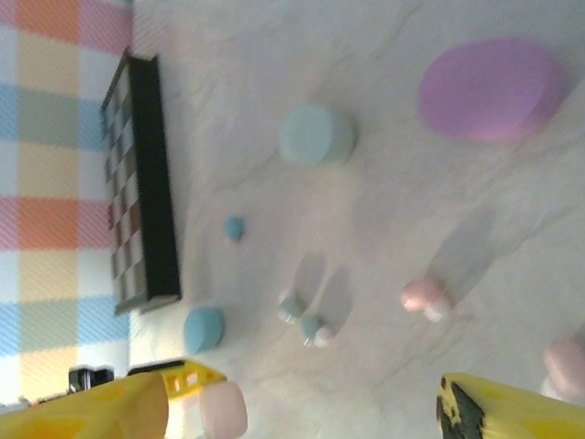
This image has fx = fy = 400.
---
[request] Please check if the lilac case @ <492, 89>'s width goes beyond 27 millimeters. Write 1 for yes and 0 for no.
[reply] 1
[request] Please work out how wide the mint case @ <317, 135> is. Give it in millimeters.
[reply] Around 38 millimeters
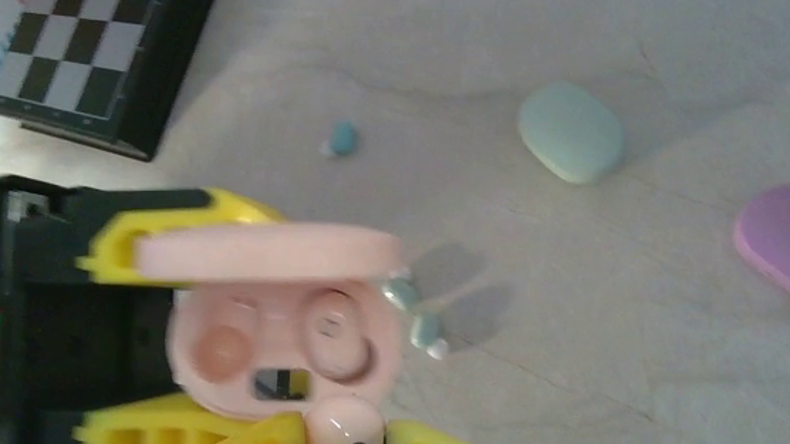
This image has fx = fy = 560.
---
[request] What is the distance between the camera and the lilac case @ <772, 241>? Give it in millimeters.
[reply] Around 252 millimeters
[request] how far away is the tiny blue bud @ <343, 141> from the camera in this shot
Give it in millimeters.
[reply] Around 374 millimeters
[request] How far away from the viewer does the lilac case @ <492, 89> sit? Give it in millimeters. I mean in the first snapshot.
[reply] Around 165 millimeters
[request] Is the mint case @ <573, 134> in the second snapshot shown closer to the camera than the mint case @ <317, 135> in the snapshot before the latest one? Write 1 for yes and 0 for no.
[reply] 0
